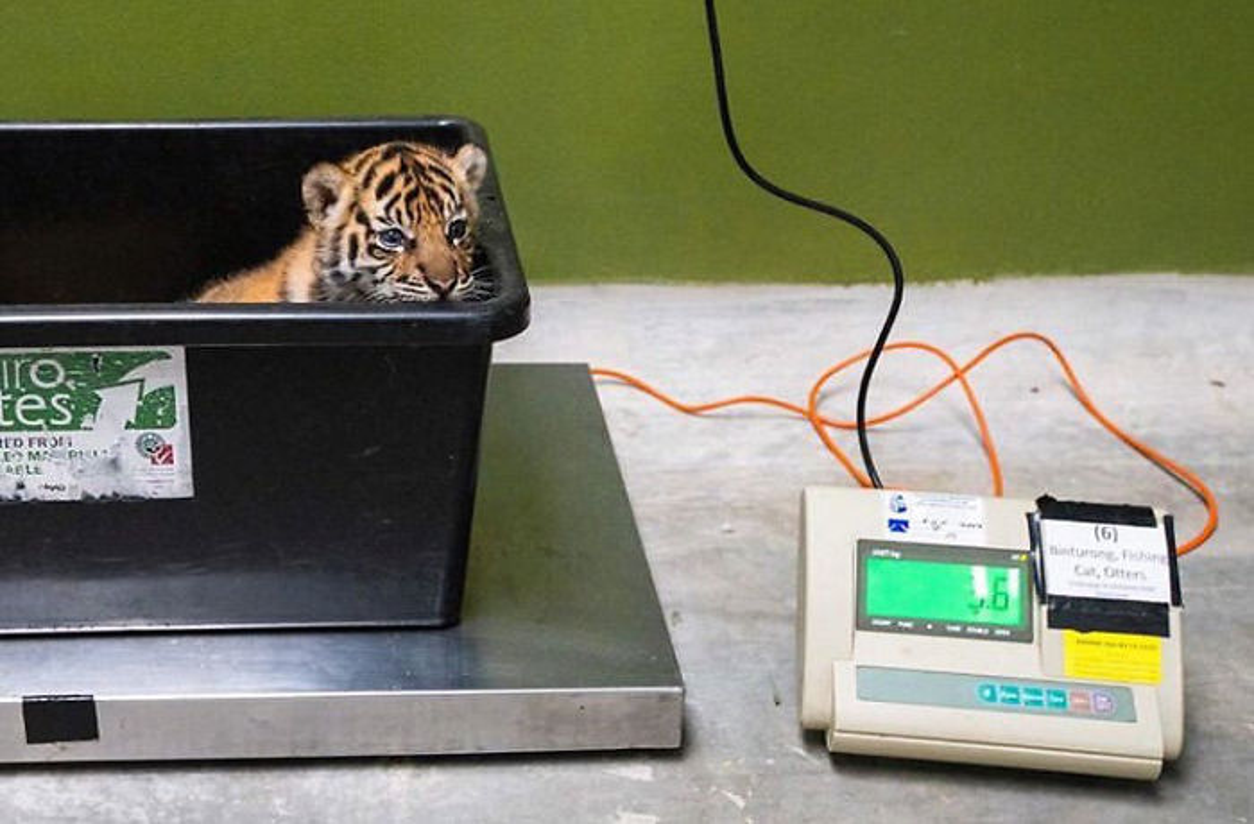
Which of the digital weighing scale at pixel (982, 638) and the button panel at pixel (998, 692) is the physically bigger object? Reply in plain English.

Between the button panel at pixel (998, 692) and the digital weighing scale at pixel (982, 638), the bigger item is the digital weighing scale.

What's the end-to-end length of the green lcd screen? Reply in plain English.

The estimate for the length of the green lcd screen is 0.10 m.

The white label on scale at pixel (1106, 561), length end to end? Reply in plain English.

The actual length of the white label on scale at pixel (1106, 561) is close to 0.09 m.

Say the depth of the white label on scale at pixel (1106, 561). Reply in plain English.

The camera sees the white label on scale at pixel (1106, 561) at a depth of 1.65 m.

